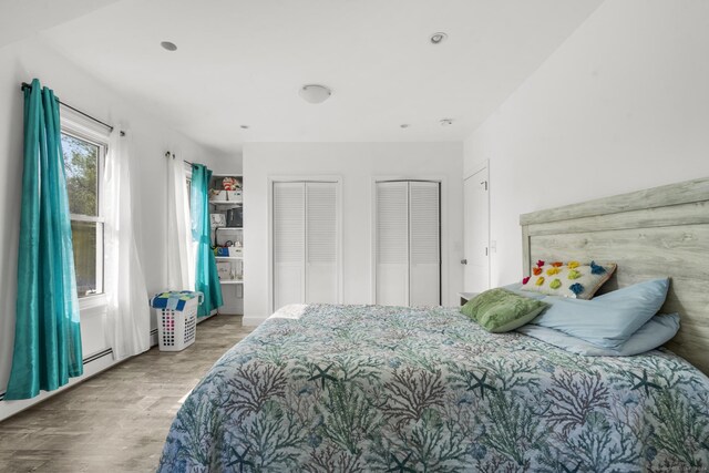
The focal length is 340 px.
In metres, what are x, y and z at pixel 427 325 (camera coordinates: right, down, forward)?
(0.45, 0.54, 2.10)

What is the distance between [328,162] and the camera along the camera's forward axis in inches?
184

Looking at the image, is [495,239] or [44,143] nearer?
[44,143]

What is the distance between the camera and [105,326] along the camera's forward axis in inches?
121

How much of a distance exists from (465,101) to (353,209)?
1955 mm

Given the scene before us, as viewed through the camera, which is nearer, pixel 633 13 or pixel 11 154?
pixel 633 13

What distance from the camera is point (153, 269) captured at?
380 centimetres

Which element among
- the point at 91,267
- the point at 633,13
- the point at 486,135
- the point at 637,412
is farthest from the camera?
the point at 486,135

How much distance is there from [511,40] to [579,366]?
2.09 meters

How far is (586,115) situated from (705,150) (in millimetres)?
809

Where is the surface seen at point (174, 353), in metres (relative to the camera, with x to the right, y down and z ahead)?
(-1.88, 1.23, 3.57)

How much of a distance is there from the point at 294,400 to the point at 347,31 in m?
2.19

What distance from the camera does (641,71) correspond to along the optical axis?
66.9 inches

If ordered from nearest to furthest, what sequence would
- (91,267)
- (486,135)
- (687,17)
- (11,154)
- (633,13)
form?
(687,17)
(633,13)
(11,154)
(91,267)
(486,135)

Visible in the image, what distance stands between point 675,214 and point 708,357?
23.4 inches

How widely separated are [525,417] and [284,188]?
4.00m

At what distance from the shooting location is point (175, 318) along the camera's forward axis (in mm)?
3643

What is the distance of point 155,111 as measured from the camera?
3.62m

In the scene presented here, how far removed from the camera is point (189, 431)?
4.27ft

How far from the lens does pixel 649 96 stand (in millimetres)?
1659

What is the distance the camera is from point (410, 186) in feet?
15.3

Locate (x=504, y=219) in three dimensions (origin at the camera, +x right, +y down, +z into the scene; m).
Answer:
(1.46, -0.16, 3.32)

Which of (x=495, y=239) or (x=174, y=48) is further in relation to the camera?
(x=495, y=239)
